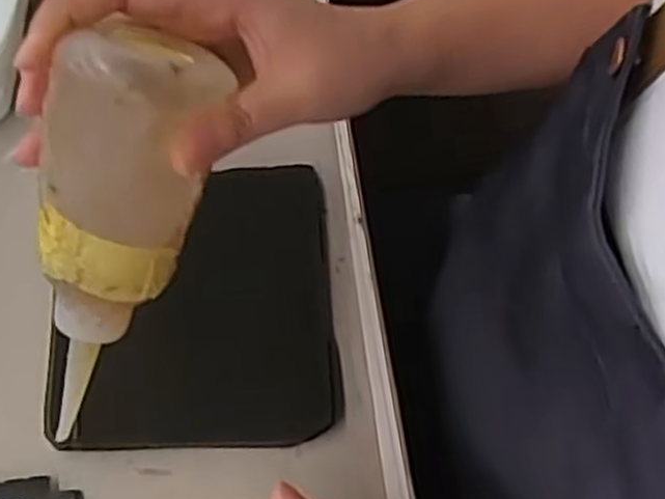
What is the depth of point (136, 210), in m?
0.284
